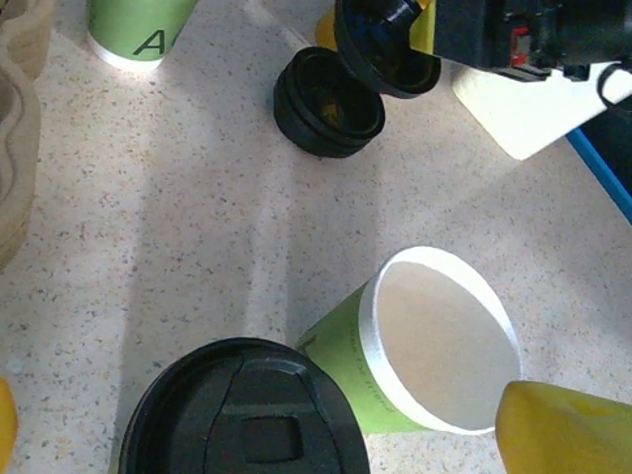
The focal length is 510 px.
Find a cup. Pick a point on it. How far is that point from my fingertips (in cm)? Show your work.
Where the fingertips would meet: at (253, 408), depth ≈ 9.3 cm
Cup: at (419, 349), depth ≈ 23.2 cm
Ahead = object depth − fingertip depth = 23.2 − 9.3 = 13.9 cm
Right of the fingertips ≈ 7.8 cm
Down from the fingertips ≈ 2.4 cm
Distance = √(ahead² + right² + down²) = √(13.9² + 7.8² + 2.4²) = 16.1 cm
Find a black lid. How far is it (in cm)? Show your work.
Position in the image: (242, 444)
Edges: (126, 436), (361, 436)
Span in pixels = 361 − 126 = 235 px
Actual span ≈ 7.9 cm
Depth = focal length × actual span ÷ span in pixels = 510 × 7.9 ÷ 235 = 17.1 cm
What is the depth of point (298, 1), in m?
0.511
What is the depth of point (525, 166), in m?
0.544
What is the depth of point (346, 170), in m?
0.422
